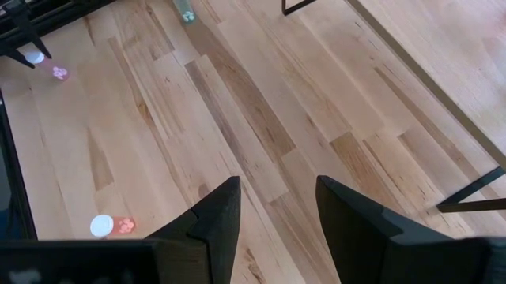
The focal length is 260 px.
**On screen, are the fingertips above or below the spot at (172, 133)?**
below

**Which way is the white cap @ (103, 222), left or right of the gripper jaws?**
left

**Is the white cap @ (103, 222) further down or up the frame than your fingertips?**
down

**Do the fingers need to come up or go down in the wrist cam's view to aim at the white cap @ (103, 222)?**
down

